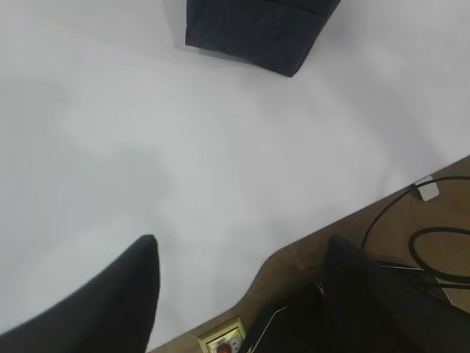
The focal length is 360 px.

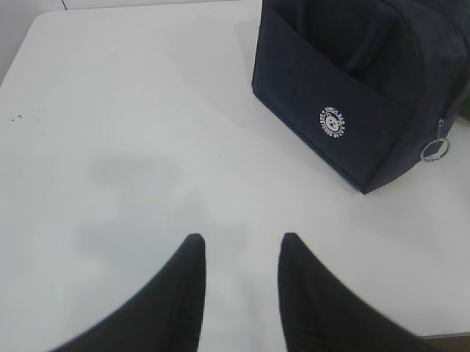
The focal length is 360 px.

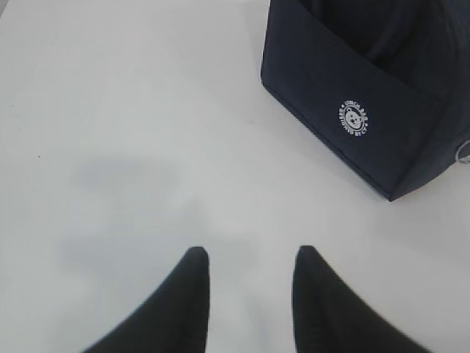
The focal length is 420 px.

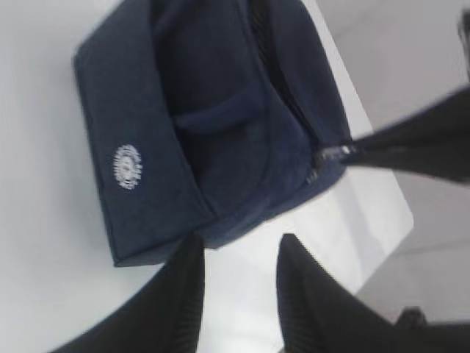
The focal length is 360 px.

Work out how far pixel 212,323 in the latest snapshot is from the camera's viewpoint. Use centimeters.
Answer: about 28.0 cm
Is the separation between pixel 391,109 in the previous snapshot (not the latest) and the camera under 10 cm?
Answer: nope
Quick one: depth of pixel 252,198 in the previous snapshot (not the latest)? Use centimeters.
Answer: about 32.1 cm
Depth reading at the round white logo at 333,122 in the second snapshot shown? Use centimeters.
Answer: about 29.5 cm
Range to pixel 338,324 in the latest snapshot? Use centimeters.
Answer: about 6.9 cm
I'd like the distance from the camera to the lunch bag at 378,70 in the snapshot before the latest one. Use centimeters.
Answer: about 25.2 cm
